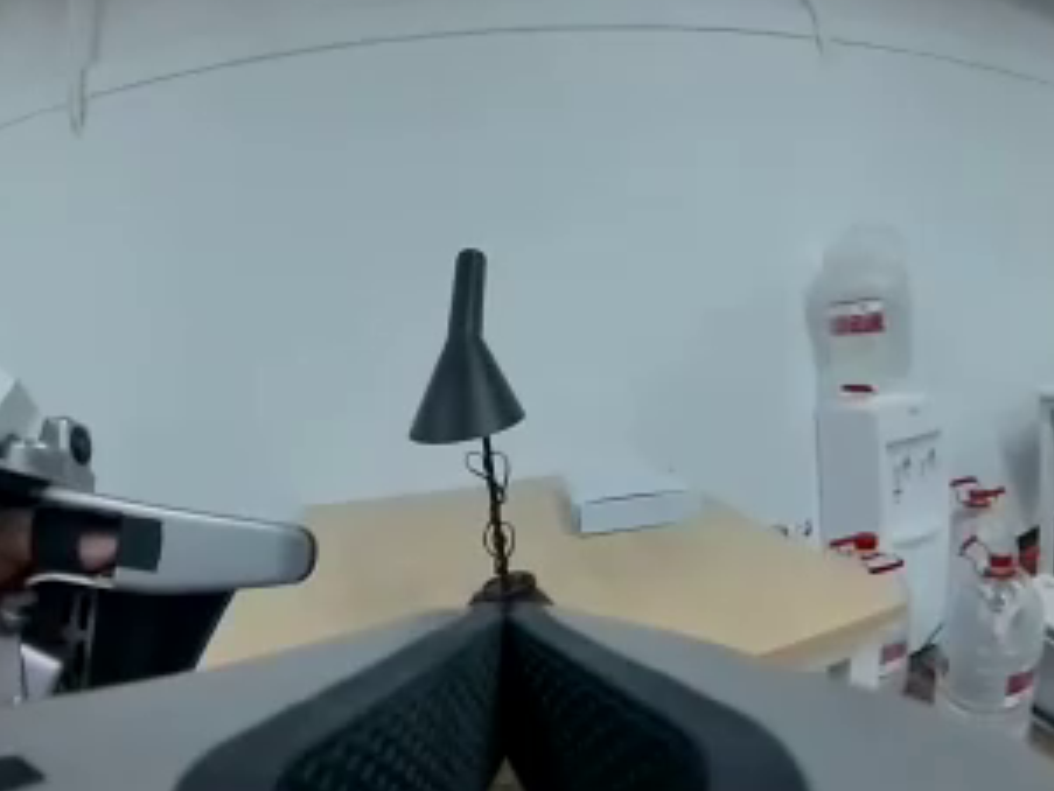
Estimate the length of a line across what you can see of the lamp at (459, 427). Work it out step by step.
True size ≈ 13.0 cm
Endpoints: (411, 432), (519, 422)
Size in the image = sqrt((519 - 411)^2 + (432 - 422)^2) = 108 px
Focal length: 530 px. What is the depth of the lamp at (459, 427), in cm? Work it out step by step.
Distance from the camera = focal length * true size / size in the image = 530 * 13.0 / 108 = 63.8 cm
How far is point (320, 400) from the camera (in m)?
1.44
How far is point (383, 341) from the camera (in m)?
1.47
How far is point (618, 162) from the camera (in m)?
1.56
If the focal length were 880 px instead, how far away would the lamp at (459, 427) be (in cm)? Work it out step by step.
Distance from the camera = focal length * true size / size in the image = 880 * 13.0 / 108 = 105.9 cm
